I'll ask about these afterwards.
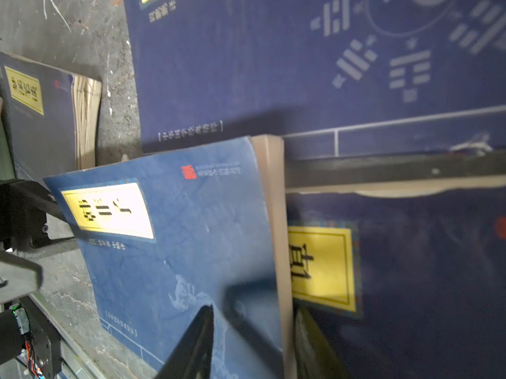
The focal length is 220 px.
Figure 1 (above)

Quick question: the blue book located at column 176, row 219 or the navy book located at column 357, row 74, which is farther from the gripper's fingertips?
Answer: the navy book
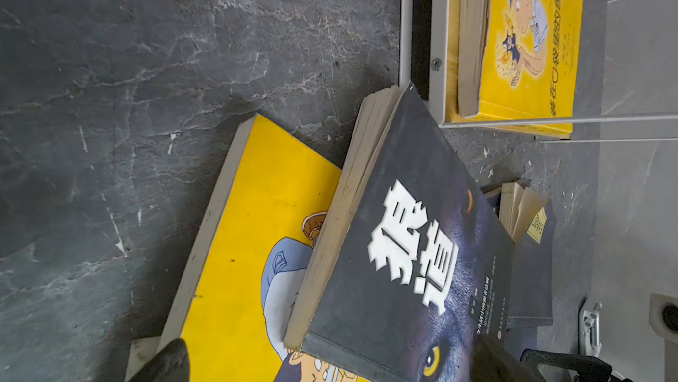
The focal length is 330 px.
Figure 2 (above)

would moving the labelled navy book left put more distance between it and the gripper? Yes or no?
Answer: no
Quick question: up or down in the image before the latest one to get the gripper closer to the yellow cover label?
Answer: up
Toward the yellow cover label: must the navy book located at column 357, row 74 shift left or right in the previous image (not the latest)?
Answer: left
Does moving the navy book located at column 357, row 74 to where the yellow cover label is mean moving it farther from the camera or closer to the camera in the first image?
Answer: farther
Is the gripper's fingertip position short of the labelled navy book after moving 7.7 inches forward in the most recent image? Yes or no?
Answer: no
